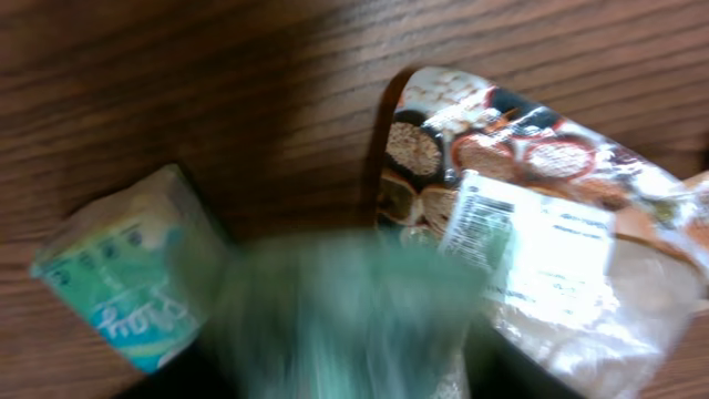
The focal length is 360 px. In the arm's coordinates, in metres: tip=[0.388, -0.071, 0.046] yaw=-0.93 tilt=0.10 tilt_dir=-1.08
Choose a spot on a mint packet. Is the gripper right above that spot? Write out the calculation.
Mint packet: pixel (141, 234)
Going straight down, the gripper lands at: (340, 223)
Error right in the image ≈ -0.060 m
Error up in the image ≈ 0.017 m, ignoring height (the point only appears below the landing spot because of the viewpoint)
Image right, in the arm's axes = (cos(yaw), sin(yaw)) = (cos(-0.93), sin(-0.93)) = (0.598, -0.802)
Image up, in the arm's axes = (-sin(yaw), cos(yaw)) = (0.802, 0.598)
Move = error right × image right + error up × image up = -0.060 × (0.598, -0.802) + 0.017 × (0.802, 0.598) = (-0.022, 0.058) m
New position = tip + move = (0.388, -0.071) + (-0.022, 0.058) = (0.366, -0.013) m
Length of the move = √((-0.022)² + 0.058²) = 0.062 m
Lined up (within 0.02 m)? 0.062 ≥ 0.02, so no
